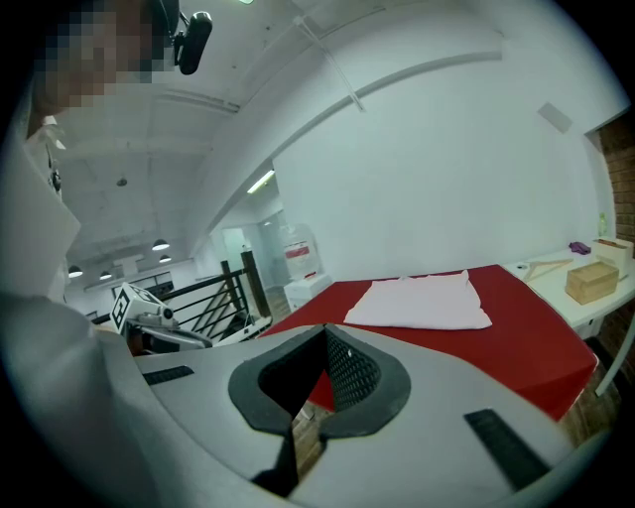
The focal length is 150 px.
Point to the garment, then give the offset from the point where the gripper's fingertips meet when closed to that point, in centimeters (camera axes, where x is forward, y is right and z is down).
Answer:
[422,302], offset (45.6, 43.1, 16.3)

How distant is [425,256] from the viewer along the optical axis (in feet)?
2.733

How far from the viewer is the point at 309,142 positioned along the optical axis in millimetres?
1126

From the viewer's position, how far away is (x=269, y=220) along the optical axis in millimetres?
4100

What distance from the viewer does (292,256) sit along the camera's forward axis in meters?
1.109

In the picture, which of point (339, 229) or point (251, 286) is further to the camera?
point (251, 286)

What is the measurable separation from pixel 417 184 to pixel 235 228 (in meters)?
4.703

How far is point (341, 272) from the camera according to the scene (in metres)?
1.207

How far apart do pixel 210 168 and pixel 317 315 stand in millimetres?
3390

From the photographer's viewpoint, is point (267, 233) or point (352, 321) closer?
point (352, 321)

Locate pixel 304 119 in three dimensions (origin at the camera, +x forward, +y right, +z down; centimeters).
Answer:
(103.3, -17.0, -114.0)

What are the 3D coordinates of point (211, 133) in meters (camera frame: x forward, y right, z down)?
(2.065, -2.200, -2.336)

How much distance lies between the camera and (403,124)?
0.716 metres

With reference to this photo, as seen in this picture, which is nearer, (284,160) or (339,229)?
(339,229)

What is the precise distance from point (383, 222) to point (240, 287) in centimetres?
218.9

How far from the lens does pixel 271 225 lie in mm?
4097

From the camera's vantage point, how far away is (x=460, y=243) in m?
0.695

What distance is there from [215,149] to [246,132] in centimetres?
124.0
